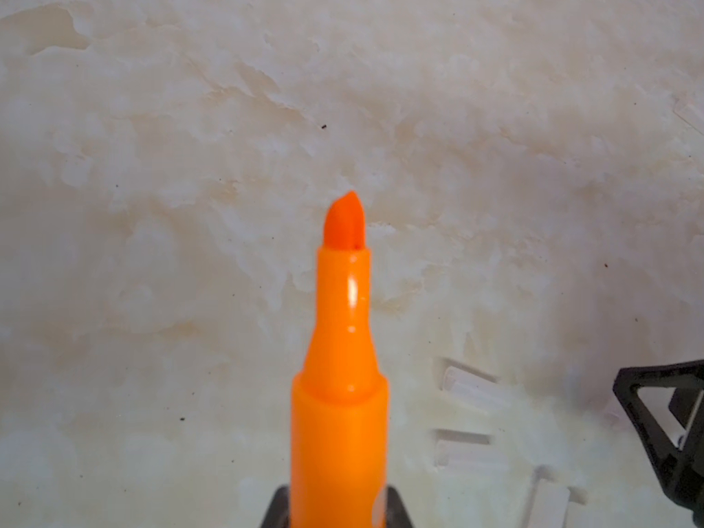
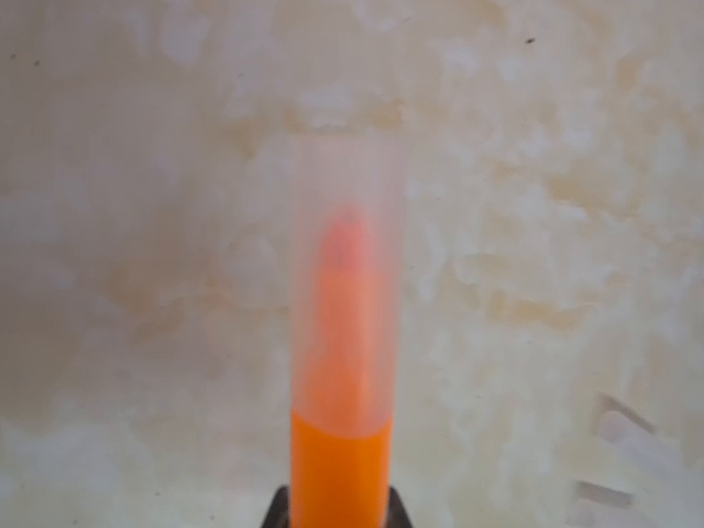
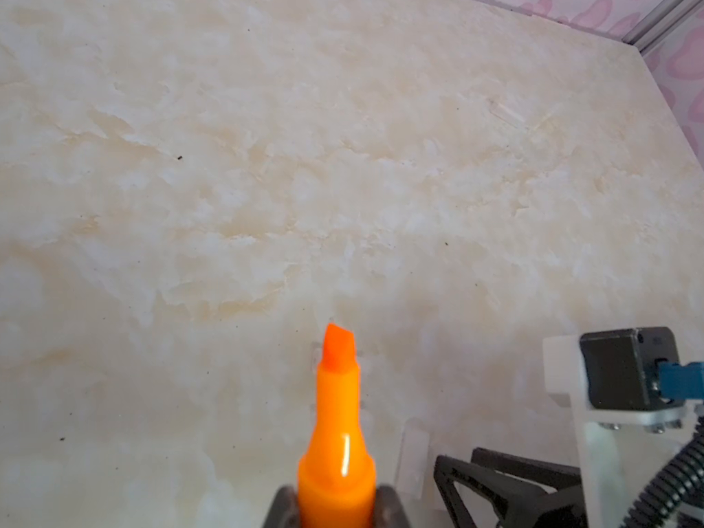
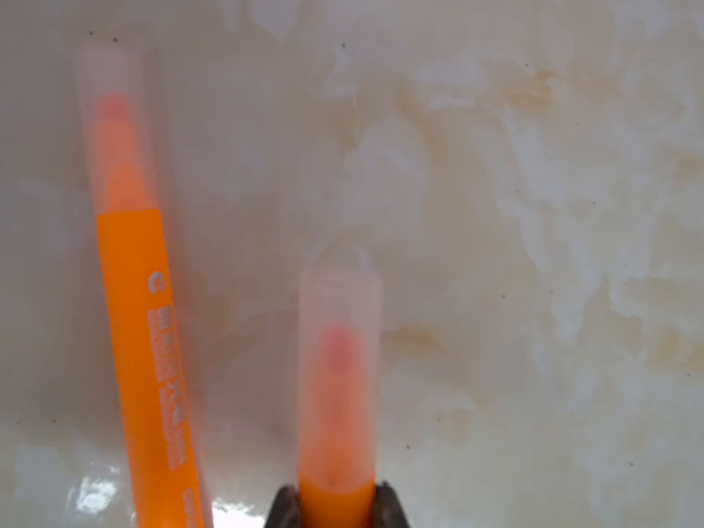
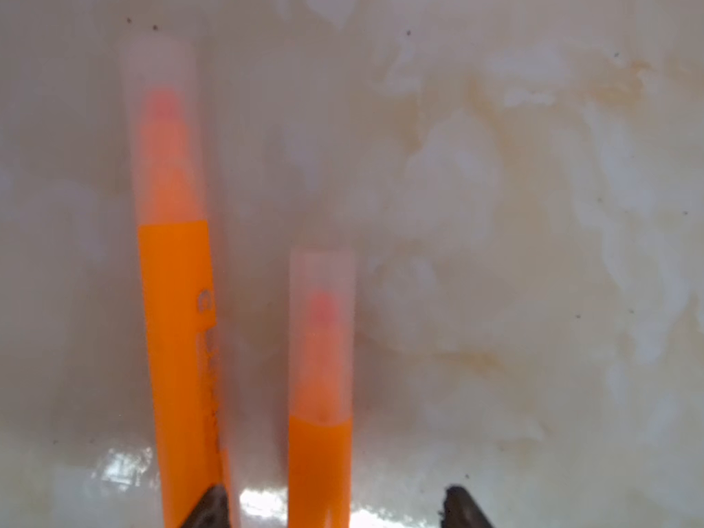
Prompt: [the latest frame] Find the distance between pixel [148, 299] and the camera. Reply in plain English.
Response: Roughly 9.8 cm from the viewpoint.

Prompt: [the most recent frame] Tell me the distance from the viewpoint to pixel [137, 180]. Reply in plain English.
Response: It's 10.0 cm away.

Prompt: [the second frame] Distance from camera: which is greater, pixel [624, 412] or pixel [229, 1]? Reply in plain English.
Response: Pixel [624, 412] is the more distant one.

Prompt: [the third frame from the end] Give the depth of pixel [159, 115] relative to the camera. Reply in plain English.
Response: 31.5 cm.

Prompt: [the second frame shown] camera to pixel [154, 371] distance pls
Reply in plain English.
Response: It's 14.0 cm away.

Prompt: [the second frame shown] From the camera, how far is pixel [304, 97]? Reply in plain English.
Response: Close to 15.6 cm.

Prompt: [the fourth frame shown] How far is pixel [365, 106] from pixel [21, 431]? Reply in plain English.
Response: Around 11.9 cm.

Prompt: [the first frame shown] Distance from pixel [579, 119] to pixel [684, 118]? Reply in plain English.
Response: Around 12.3 cm, point to point.

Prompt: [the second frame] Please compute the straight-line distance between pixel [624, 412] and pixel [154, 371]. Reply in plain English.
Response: Just about 20.1 cm.

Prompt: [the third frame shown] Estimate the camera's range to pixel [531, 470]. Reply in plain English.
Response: Maybe 26.4 cm.

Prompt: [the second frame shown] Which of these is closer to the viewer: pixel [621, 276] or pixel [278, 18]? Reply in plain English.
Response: Pixel [278, 18] sits closer.

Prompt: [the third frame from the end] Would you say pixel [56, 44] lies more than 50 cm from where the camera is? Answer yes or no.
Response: No.

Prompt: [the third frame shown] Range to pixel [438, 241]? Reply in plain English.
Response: Roughly 38.3 cm.

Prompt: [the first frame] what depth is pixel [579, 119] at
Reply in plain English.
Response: Pixel [579, 119] sits about 36.5 cm away.

